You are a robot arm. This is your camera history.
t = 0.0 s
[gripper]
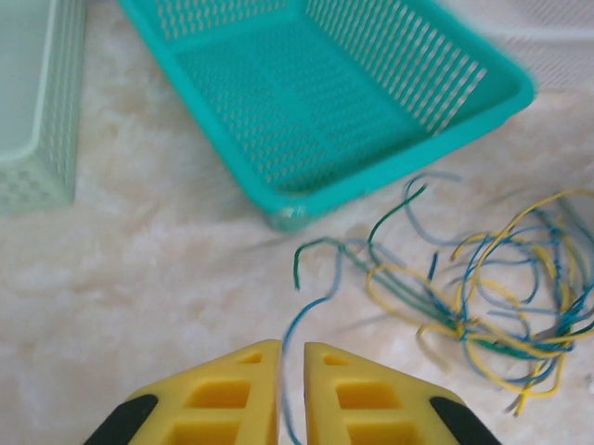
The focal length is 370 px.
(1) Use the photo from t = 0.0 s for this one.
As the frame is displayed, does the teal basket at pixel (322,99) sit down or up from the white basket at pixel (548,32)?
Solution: down
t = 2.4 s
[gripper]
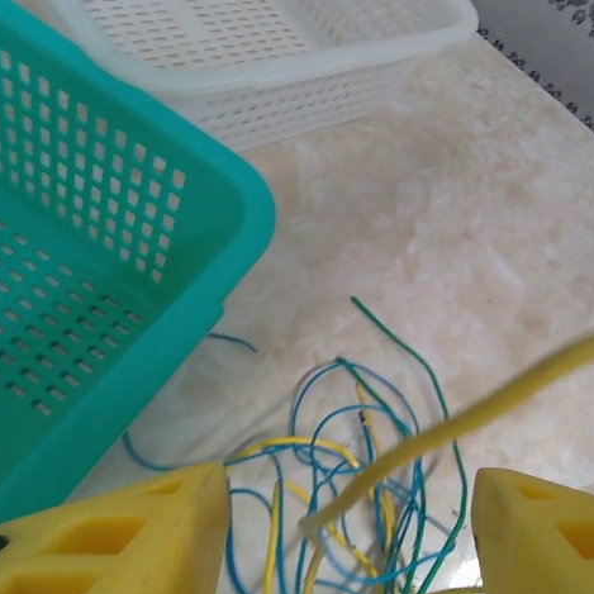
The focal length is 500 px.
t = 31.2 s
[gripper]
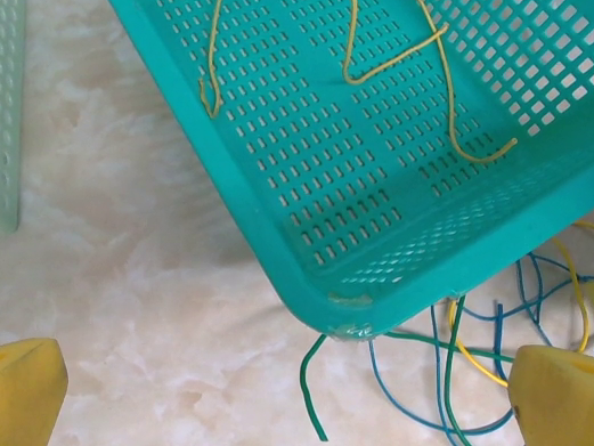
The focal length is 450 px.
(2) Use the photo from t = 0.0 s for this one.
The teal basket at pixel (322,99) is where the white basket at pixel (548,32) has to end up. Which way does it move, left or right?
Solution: left
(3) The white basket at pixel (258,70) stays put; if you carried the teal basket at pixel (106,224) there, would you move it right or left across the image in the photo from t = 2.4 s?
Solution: right
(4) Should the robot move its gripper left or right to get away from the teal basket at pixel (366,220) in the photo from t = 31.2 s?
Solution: left
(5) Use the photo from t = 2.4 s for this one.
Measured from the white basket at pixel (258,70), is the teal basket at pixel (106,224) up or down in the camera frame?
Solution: down
